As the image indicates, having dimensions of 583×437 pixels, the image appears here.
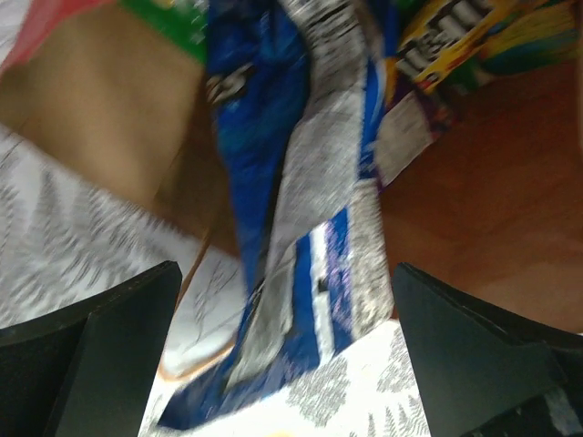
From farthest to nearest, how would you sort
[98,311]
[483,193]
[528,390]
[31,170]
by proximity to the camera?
[483,193], [31,170], [98,311], [528,390]

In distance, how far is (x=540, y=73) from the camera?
0.829 ft

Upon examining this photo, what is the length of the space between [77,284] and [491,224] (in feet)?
0.92

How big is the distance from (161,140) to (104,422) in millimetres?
174

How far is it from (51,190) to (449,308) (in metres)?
0.21

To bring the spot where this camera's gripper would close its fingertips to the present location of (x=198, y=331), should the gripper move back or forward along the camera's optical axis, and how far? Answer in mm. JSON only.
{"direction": "forward", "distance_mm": 87}

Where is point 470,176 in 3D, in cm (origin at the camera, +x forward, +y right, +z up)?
(29.3, 15.1, 3.6)

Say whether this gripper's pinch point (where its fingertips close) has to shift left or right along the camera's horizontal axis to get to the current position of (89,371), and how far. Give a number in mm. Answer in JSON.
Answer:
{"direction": "left", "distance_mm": 44}

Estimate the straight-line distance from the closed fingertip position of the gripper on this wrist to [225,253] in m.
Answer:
0.10

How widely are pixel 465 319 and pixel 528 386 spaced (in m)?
0.02

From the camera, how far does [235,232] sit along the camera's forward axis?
24.8cm

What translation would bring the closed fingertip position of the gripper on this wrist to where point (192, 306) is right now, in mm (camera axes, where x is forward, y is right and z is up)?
(86, -60, -39)

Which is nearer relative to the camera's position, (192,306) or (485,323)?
(485,323)

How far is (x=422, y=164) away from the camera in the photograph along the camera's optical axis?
30.1 cm

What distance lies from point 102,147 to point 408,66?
224 mm

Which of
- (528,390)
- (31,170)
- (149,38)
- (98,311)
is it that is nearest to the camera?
(528,390)

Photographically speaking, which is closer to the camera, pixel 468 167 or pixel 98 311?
pixel 98 311

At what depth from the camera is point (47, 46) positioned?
20.0 cm

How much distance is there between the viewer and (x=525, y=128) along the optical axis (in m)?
0.26

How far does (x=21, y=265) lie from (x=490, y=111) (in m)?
0.35

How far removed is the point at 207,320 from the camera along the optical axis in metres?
0.24

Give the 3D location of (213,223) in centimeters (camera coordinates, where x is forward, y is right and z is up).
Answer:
(24.1, -5.2, -0.2)

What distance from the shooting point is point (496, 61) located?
0.26 meters

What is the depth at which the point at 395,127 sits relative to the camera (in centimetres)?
27.8

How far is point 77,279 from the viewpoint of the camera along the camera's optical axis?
0.21 meters

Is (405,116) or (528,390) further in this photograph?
(405,116)

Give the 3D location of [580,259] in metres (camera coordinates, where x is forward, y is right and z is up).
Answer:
(0.195, 0.164, -0.023)
